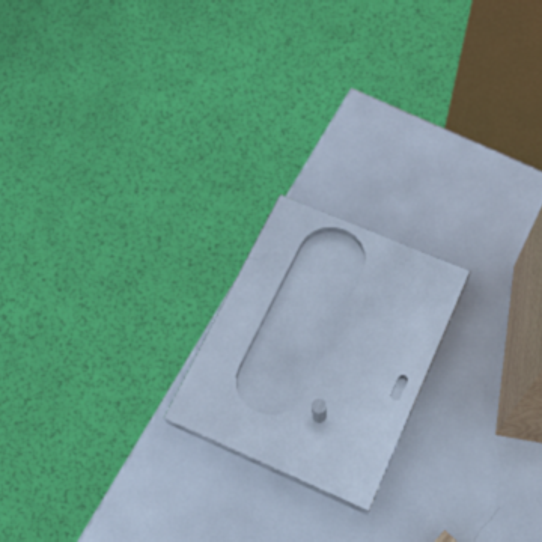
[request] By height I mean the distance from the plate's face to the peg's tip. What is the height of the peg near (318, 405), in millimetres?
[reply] 20 millimeters
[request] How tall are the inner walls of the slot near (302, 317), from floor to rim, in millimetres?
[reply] 6 millimeters
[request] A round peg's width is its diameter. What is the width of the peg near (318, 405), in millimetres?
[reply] 7 millimeters
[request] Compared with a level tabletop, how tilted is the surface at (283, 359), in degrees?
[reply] 0°
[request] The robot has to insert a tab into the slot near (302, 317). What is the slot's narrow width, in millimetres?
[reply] 36 millimeters
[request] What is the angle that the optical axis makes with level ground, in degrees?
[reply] 67°
